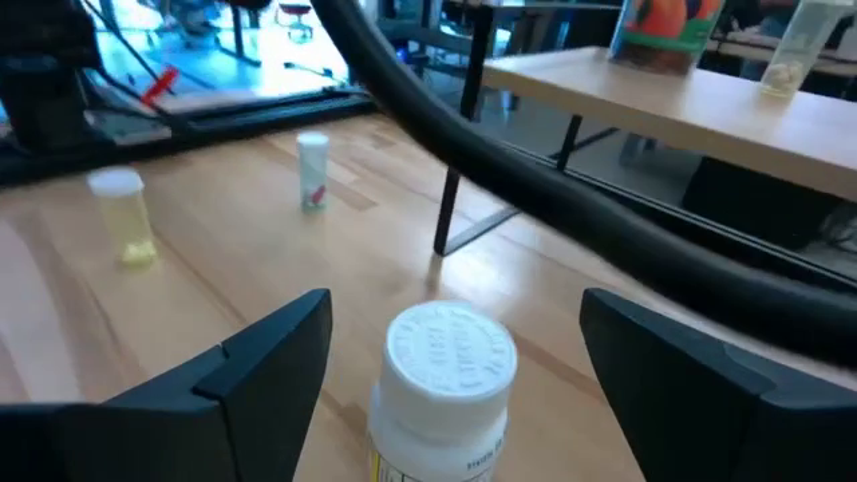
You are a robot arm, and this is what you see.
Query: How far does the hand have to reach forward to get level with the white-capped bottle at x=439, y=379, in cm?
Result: 0.7 cm
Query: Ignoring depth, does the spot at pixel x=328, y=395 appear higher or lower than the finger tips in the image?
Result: lower
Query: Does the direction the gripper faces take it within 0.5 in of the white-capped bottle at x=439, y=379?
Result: no
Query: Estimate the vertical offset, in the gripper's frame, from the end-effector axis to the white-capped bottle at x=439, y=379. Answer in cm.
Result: 2.6 cm down
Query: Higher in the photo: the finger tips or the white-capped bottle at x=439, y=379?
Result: the finger tips
